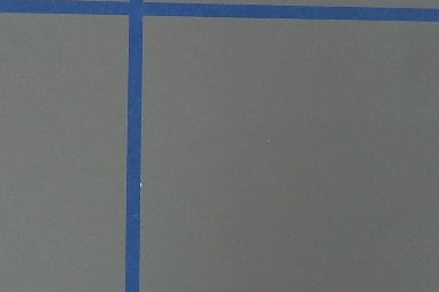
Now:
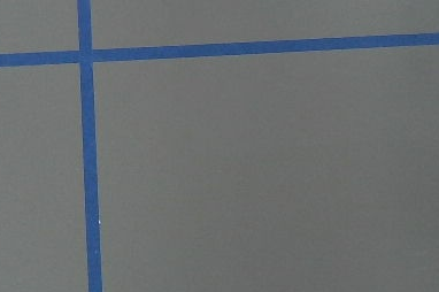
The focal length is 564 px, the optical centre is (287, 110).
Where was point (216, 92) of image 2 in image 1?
[271, 57]
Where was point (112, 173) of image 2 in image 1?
[156, 134]
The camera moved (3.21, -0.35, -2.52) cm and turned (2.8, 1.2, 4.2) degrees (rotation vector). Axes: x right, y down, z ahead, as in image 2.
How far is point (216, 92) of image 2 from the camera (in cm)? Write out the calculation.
Same point in image 1: (271, 57)
Lens distortion: small
Without the rotation = (271, 57) rotated by (-2.8, -1.2, -4.2) degrees = (256, 86)
Shift in x = 256 - 216 = 40 px
Pixels from centre = 256 - 287 = -31 px
Depth = (focal length * move right - pixels from centre * move ahead) / shift = (564 * 3.21 - (-31) * (-2.52)) / 40 = (1810.44 - 78.12) / 40 = 1732.32 / 40 = 43.3 cm
